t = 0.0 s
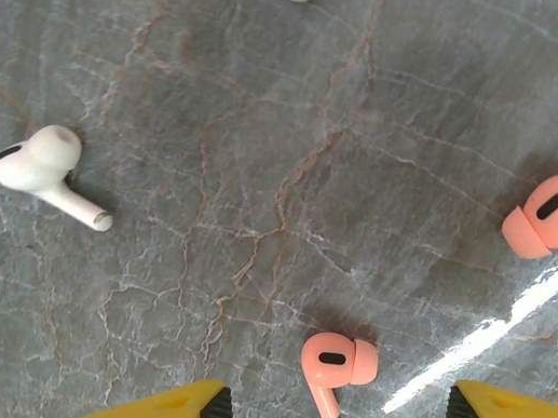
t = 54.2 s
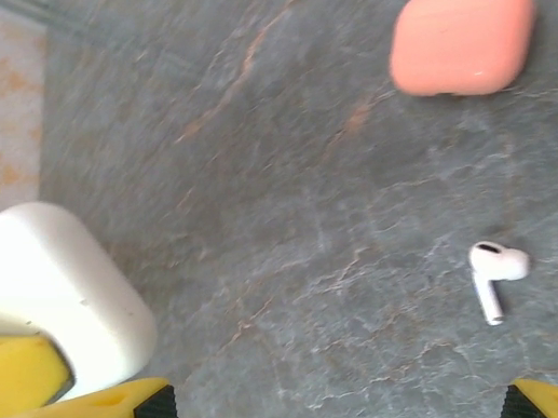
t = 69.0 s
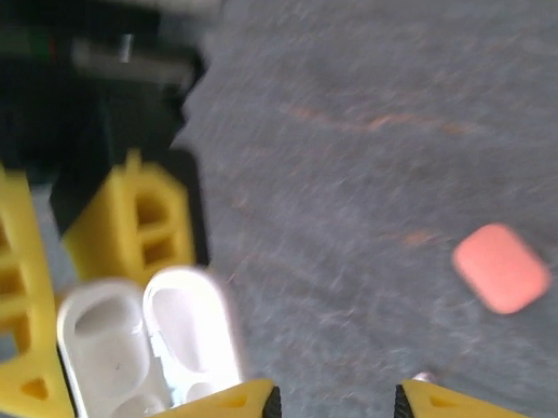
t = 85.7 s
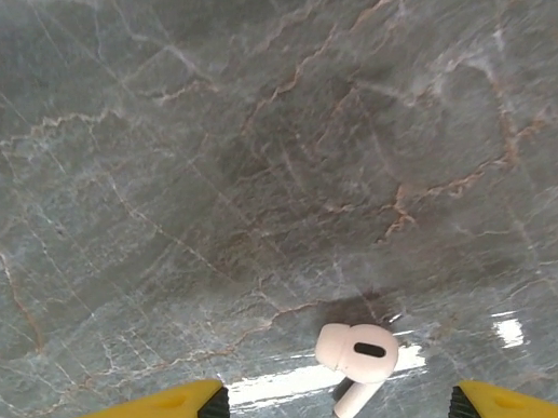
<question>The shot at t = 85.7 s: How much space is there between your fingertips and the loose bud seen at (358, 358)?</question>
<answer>That's about 1.5 centimeters.</answer>
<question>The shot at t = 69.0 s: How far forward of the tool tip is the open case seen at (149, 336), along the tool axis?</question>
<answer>Something like 2.0 centimeters.</answer>
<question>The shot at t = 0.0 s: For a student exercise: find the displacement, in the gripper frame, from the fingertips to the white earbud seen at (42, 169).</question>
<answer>Move 8.0 centimeters left, 4.0 centimeters up and 4.2 centimeters forward.</answer>
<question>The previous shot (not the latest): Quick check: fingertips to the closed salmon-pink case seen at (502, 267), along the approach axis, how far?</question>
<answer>17.7 centimeters or so.</answer>
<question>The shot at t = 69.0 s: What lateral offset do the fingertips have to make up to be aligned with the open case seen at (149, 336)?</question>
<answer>It comes to 5.0 centimeters left.</answer>
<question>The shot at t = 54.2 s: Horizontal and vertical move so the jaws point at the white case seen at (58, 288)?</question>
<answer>Move 7.7 centimeters left and 1.1 centimeters up.</answer>
